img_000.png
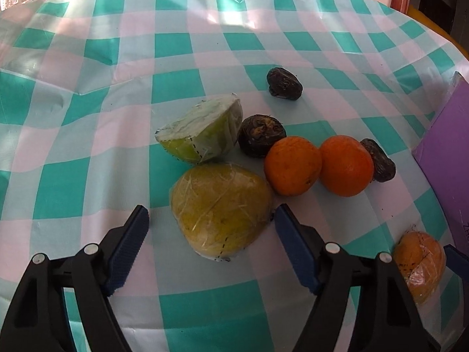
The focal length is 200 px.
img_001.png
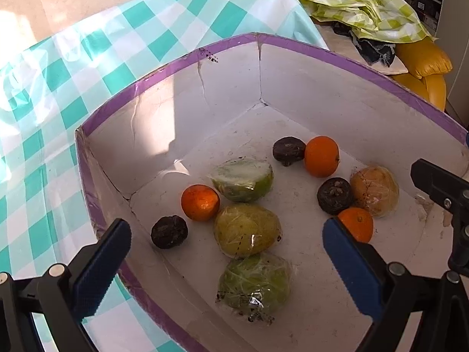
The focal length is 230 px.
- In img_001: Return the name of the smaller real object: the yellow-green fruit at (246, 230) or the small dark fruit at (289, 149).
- the small dark fruit
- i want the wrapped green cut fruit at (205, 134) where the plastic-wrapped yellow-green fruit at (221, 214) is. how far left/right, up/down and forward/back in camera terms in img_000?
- right: 0.8 cm, down: 4.1 cm, back: 1.0 cm
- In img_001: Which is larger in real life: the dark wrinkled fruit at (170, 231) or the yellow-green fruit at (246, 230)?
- the yellow-green fruit
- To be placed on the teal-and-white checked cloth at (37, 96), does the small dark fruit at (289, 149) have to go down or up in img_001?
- up
